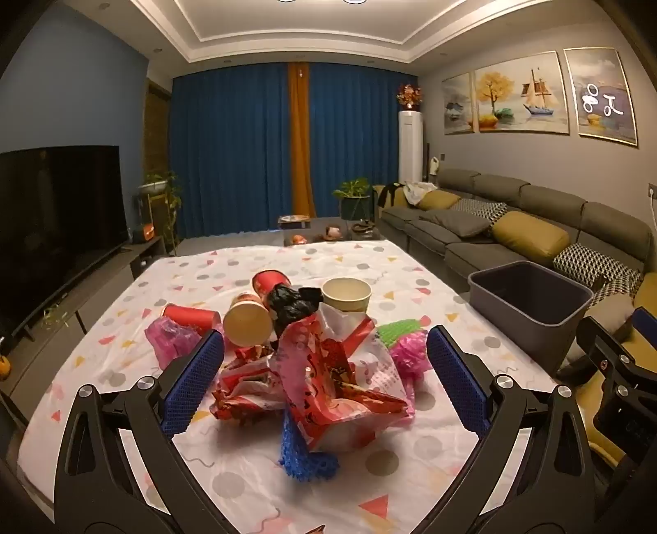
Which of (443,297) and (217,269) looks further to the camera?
(217,269)

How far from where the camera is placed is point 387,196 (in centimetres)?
288.6

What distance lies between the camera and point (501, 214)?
168.9 cm

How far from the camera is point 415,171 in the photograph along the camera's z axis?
10.513 feet

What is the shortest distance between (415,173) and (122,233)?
3.531 m

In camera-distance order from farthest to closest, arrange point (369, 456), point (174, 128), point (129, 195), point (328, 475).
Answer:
point (174, 128), point (129, 195), point (369, 456), point (328, 475)

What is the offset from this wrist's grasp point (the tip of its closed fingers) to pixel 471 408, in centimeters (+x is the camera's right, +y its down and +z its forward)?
(4.9, 1.4, -6.8)

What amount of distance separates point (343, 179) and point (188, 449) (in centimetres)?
353.8

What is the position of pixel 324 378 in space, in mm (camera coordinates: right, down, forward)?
(-1, 97, 193)

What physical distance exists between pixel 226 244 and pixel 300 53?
2.711 m

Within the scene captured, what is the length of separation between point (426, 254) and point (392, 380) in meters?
1.938

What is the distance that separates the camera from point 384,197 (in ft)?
9.467

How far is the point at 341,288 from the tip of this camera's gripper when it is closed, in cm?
24.4

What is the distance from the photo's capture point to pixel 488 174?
2.107 meters

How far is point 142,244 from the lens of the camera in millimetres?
1726

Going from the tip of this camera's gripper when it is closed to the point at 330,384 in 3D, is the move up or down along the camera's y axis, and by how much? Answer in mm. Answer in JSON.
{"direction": "down", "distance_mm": 69}

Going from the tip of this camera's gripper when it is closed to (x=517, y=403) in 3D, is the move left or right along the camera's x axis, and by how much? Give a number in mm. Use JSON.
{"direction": "right", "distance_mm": 56}

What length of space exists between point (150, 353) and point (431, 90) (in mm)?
4052

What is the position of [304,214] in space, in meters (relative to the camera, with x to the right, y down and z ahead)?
(-0.299, -0.667, 3.458)

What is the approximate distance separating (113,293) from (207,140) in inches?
99.56

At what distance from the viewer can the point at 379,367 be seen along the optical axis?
22.9cm

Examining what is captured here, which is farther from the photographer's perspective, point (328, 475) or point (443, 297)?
point (443, 297)

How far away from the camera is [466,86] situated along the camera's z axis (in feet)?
6.845

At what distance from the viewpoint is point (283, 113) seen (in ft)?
9.679

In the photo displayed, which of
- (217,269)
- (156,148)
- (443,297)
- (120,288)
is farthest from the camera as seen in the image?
(156,148)

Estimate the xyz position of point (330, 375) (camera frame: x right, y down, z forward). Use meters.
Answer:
(0.004, 0.096, 0.196)

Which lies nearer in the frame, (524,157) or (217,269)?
(217,269)
